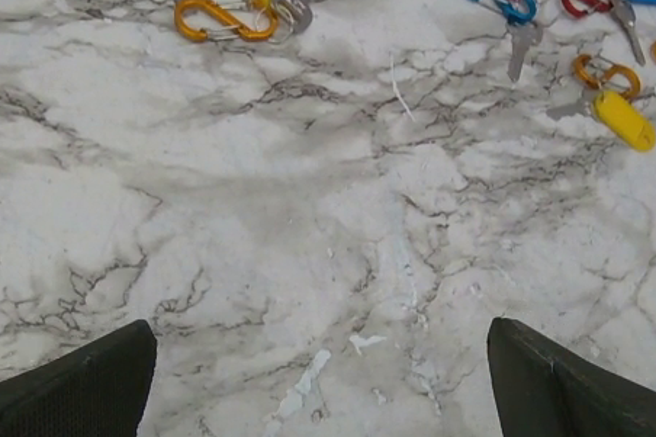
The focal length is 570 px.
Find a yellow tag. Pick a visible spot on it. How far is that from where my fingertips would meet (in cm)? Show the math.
Where the fingertips would meet: pixel (321, 332), depth ≈ 14.9 cm
Yellow tag: pixel (616, 112), depth ≈ 35.3 cm
Ahead = object depth - fingertip depth = 35.3 - 14.9 = 20.4 cm
Right of the fingertips ≈ 17.4 cm
Down from the fingertips ≈ -11.2 cm
Distance = sqrt(ahead^2 + right^2 + down^2) = sqrt(20.4^2 + 17.4^2 + (-11.2)^2) = 29.1 cm
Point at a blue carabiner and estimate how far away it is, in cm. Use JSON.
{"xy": [515, 15], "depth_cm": 35.0}
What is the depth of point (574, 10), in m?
0.36
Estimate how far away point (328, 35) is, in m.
0.30
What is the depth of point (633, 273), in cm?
32.6
